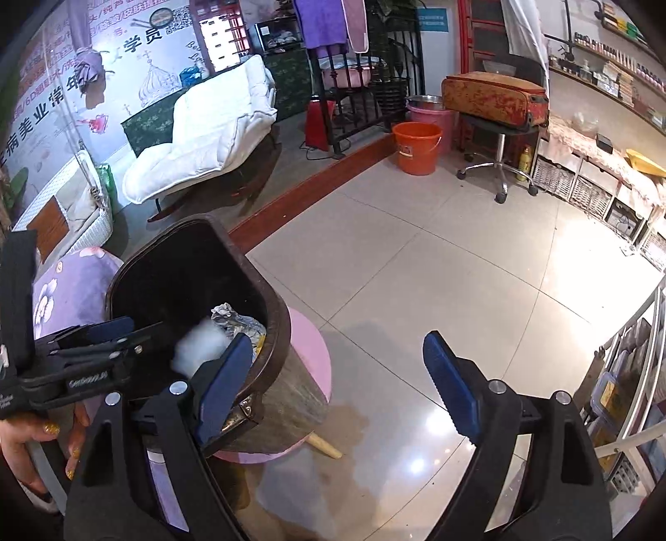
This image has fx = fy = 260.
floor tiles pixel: (437, 258)
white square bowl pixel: not in view
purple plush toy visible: 0
